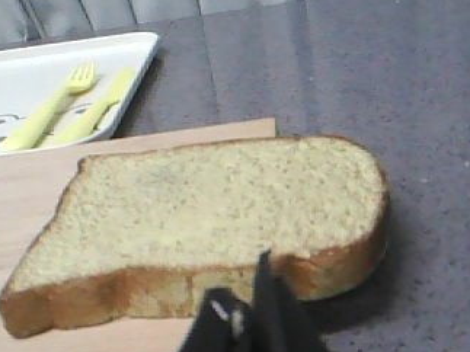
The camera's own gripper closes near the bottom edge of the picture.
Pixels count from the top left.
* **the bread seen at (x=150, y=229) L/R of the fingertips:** left
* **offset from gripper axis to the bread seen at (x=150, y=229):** left: 0.038 metres, down: 0.060 metres
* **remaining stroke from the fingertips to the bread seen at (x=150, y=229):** 0.154 metres
